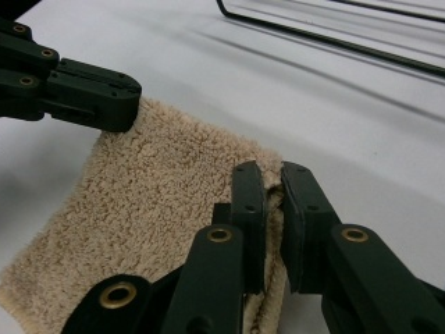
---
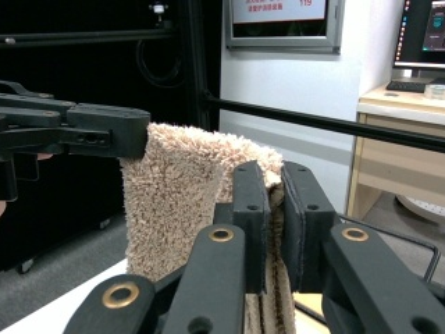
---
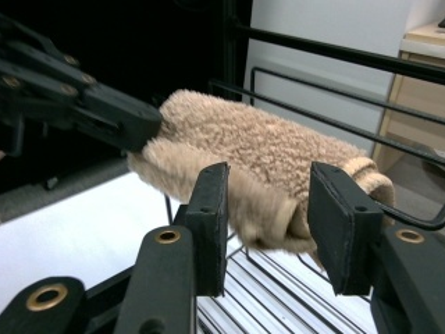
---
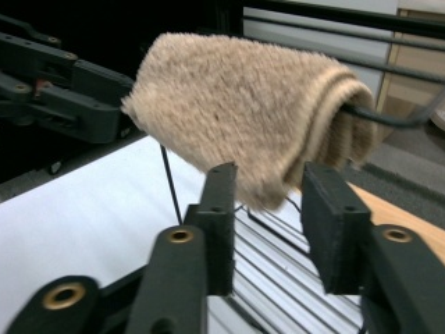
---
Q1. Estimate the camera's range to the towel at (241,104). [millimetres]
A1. Around 148 mm

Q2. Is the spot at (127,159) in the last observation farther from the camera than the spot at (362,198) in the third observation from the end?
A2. No

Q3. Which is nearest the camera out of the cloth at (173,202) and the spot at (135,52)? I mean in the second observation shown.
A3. The cloth at (173,202)

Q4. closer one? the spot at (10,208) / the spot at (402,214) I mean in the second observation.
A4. The spot at (10,208)

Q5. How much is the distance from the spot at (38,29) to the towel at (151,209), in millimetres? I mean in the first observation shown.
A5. Around 341 mm

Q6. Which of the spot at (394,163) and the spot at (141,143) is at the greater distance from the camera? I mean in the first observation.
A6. The spot at (141,143)

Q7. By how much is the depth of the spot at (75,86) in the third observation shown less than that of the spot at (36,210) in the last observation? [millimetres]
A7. 301 mm

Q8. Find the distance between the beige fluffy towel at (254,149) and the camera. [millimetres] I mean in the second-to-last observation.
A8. Around 157 mm

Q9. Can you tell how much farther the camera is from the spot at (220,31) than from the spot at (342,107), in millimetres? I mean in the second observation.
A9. Around 294 mm

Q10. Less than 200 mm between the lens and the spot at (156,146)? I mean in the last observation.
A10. No

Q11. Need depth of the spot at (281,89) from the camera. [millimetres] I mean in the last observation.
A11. Around 136 mm

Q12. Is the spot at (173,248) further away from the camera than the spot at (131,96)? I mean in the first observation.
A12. No

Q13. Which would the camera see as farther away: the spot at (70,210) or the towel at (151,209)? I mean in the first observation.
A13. The spot at (70,210)

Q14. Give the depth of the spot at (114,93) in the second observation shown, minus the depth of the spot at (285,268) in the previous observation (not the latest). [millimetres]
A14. 995 mm

